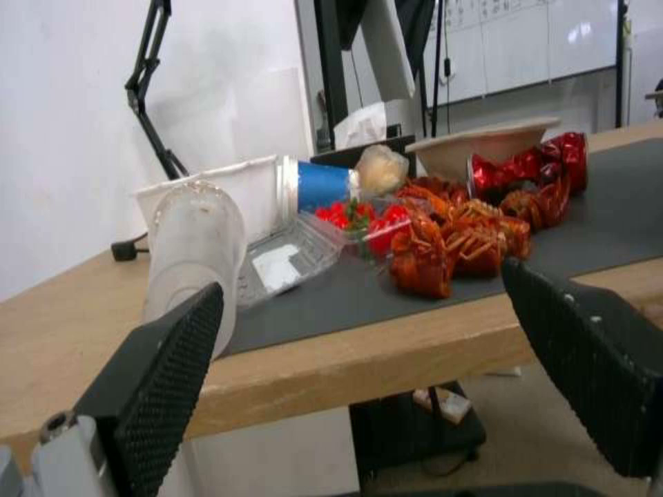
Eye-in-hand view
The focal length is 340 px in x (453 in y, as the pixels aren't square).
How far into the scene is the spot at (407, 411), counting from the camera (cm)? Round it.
About 124 cm.
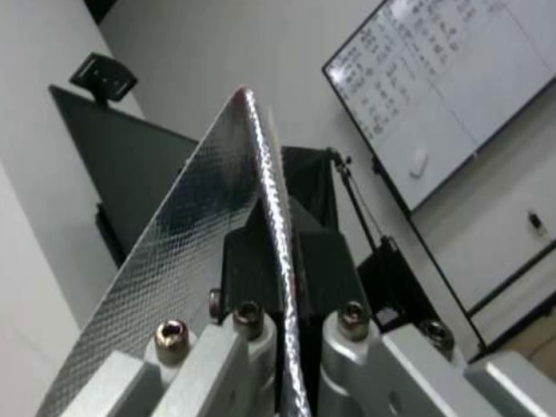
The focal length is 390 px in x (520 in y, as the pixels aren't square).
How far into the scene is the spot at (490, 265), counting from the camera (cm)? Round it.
About 270 cm.
